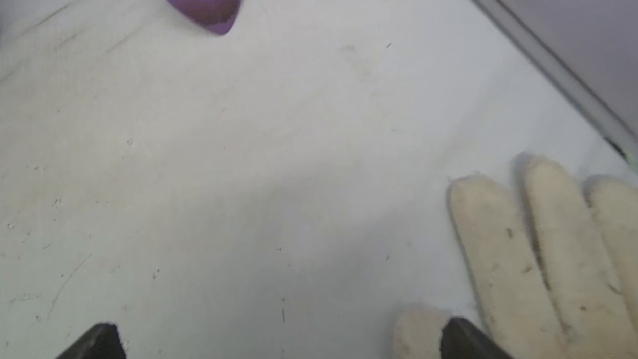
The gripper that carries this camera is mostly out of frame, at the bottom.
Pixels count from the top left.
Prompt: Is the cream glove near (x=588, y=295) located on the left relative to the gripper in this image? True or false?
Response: false

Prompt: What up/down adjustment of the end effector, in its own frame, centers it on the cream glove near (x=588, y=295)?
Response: 34 millimeters down

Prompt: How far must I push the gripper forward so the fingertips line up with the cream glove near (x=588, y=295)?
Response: 44 millimeters

